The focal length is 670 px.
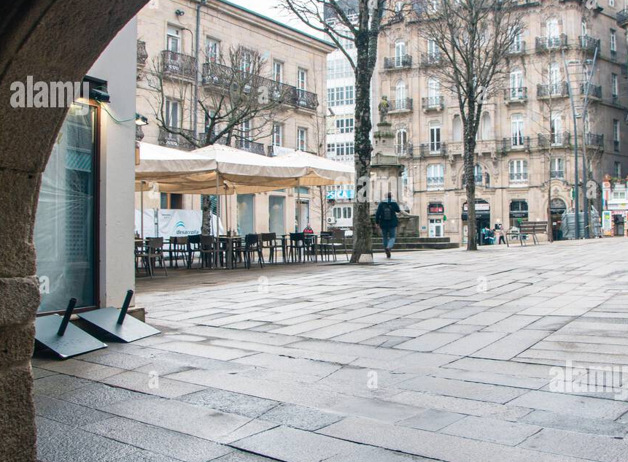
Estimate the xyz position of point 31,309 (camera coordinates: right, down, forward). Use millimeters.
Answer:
(-1098, 308, 2716)

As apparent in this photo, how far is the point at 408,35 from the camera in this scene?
53.6 metres

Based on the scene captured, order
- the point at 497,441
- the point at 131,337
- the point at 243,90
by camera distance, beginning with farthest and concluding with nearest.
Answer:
the point at 243,90, the point at 131,337, the point at 497,441

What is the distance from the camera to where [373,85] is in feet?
180

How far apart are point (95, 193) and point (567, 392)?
183 inches

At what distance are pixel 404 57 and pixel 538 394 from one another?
2054 inches

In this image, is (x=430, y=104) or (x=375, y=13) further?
(x=430, y=104)

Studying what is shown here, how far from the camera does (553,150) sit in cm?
4716

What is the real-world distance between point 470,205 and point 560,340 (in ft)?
55.5

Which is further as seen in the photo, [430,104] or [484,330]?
[430,104]

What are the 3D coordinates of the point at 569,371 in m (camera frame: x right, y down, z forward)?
(1.77, 0.98, 4.49)

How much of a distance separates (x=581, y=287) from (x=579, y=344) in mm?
4190

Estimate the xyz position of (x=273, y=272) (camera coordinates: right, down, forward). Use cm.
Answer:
(-81, 86, 1383)

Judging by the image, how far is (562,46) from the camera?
156 feet

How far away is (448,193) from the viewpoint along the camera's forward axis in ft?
167

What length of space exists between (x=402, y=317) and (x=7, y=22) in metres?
5.46

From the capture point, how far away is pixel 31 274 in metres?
2.76

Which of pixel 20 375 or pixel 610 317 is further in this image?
pixel 610 317

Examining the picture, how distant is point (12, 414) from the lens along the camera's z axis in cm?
266

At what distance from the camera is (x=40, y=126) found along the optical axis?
8.59ft

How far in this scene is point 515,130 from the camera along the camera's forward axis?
49.2 metres

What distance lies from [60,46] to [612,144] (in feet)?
177

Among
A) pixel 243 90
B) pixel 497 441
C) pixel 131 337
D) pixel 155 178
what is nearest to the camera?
pixel 497 441
